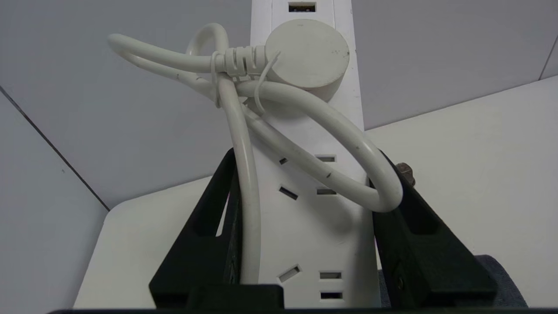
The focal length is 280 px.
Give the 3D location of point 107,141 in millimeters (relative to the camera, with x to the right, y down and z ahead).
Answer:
(-254, -26, 414)

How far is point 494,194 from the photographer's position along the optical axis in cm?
35.1

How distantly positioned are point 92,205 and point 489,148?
627 mm

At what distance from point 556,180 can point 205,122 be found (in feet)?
1.550

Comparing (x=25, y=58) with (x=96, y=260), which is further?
(x=96, y=260)

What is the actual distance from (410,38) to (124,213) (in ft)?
1.752

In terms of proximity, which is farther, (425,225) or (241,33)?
(241,33)

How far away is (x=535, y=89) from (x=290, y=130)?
0.579 m

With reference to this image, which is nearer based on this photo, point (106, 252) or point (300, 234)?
point (300, 234)

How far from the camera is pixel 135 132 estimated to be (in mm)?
415

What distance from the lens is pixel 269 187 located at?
148 millimetres

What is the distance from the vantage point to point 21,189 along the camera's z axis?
1.087 feet

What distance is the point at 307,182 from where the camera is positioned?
148 mm

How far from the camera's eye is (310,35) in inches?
5.83

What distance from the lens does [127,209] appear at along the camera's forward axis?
47.5cm

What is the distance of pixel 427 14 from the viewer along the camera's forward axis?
1.305 ft

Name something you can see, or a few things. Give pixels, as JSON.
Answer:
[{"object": "tied cord", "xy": [244, 144]}]

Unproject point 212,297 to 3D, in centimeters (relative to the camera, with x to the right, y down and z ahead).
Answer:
(-1.9, 4.1, 8.2)
